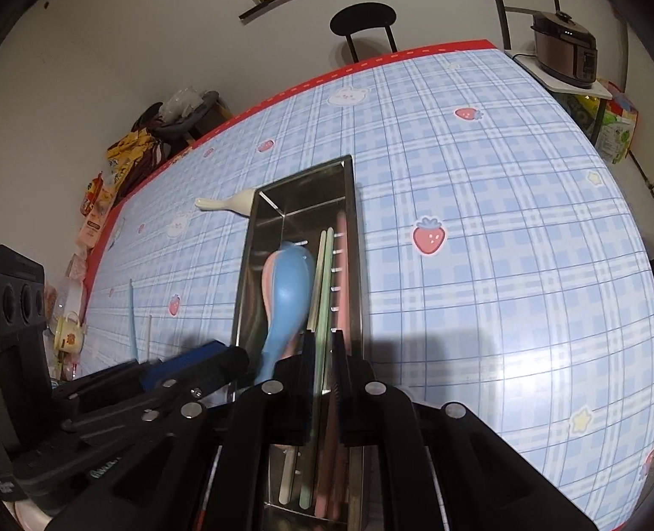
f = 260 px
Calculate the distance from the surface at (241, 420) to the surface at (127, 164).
1.170 metres
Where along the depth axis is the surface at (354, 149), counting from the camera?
0.257 metres
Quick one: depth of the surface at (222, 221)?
0.309 metres
